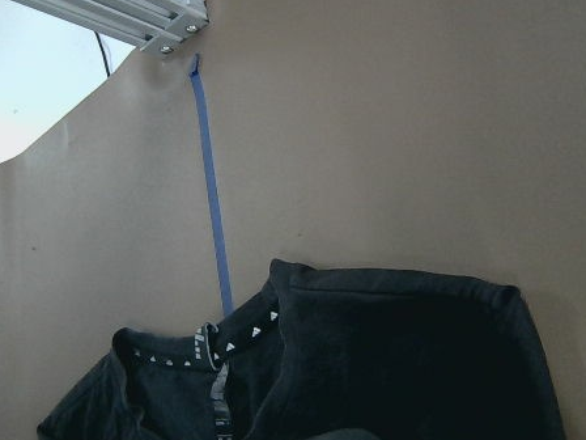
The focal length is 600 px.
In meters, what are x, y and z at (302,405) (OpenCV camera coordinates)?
(0.006, 0.108, 0.358)

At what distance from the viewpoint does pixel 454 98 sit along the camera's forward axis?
1.035ft

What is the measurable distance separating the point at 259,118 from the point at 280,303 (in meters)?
0.131

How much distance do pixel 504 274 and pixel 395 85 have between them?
125mm

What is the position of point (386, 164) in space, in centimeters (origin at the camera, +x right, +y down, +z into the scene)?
(5.3, -3.2, 34.1)

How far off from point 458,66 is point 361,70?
0.066 metres

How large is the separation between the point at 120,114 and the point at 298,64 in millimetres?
214

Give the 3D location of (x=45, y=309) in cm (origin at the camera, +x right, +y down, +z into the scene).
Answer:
(-23.7, 8.5, 60.0)

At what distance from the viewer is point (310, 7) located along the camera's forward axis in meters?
0.396

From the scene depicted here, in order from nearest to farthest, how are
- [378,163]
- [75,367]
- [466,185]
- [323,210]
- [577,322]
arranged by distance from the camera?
[577,322]
[466,185]
[378,163]
[323,210]
[75,367]

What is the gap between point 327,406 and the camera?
344 millimetres

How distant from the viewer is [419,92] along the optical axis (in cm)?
33.1

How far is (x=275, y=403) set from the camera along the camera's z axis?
37.4cm

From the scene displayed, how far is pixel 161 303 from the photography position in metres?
0.472

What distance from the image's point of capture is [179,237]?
1.528 ft

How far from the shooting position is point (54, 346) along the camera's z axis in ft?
1.899

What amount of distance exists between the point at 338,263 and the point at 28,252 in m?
0.409

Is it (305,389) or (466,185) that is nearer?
(466,185)

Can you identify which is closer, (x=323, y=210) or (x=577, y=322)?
(x=577, y=322)

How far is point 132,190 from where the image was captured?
519 mm

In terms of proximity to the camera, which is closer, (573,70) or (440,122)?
(573,70)

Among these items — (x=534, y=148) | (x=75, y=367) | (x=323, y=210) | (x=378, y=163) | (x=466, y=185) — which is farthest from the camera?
(x=75, y=367)

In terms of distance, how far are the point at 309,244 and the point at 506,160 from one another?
0.134 metres
